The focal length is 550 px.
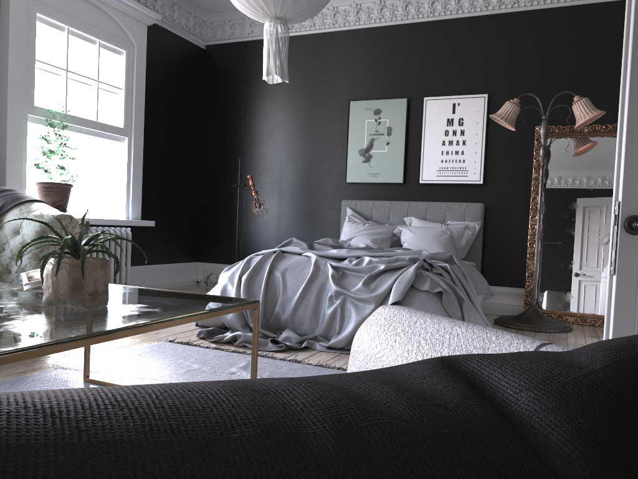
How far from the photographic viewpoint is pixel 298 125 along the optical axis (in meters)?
7.55

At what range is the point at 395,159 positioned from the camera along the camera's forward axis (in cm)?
696

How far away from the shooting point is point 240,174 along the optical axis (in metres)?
7.93

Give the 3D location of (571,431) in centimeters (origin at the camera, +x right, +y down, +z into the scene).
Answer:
(16, 11, 35)

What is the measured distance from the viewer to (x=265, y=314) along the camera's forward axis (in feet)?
14.7

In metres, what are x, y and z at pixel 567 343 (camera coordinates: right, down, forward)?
(2.20, 0.82, 4.87)

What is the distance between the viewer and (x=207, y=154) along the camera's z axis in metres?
8.15

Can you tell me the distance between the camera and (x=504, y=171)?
6485 mm

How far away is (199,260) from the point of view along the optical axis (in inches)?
325

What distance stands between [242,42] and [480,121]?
11.8 ft

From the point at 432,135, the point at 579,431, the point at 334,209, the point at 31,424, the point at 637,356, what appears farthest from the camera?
the point at 334,209

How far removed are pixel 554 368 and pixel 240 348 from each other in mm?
3830

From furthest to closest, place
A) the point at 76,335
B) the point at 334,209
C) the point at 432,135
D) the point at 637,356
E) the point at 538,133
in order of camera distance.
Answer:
the point at 334,209
the point at 432,135
the point at 538,133
the point at 76,335
the point at 637,356

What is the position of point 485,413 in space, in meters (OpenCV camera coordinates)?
(0.11, 0.10, 0.35)

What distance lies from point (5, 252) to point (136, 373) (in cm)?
151

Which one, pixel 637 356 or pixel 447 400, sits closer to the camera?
pixel 447 400

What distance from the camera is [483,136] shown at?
6525 millimetres

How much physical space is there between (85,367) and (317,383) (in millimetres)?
3052

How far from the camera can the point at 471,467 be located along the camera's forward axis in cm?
30

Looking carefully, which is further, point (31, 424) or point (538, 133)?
point (538, 133)

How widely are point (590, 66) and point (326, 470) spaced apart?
22.6ft

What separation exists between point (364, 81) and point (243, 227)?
2609mm

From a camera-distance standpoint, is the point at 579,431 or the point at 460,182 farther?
the point at 460,182
